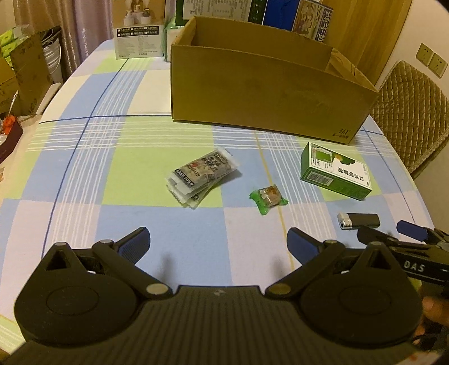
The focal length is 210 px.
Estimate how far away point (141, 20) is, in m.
0.372
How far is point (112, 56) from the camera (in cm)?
45.8
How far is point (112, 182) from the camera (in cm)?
24.7
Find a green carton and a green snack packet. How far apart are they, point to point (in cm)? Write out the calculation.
Green carton: at (325, 168), depth ≈ 26.9 cm
Green snack packet: at (268, 196), depth ≈ 25.0 cm
Gap across the image ≈ 9.5 cm
Depth gap = 26.9 - 25.0 = 1.9 cm
Distance = √(gap across the image² + depth gap²) = √(9.5² + 1.9²) = 9.7 cm
